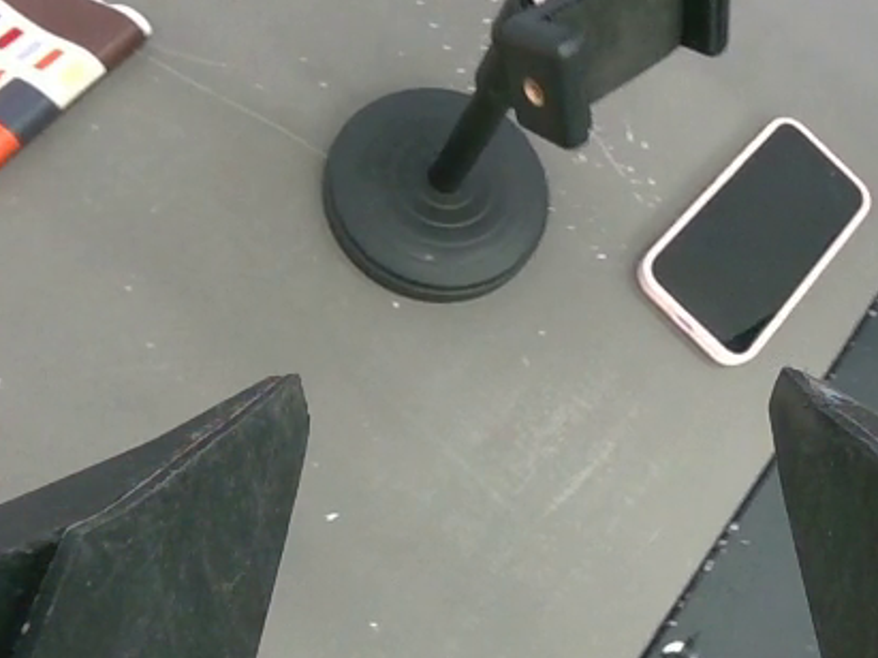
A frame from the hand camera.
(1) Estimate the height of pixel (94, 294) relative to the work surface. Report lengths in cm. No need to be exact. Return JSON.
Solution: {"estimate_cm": 0}
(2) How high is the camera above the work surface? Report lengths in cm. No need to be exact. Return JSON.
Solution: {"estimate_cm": 38}
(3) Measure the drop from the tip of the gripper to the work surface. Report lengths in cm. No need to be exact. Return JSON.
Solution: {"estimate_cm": 24}
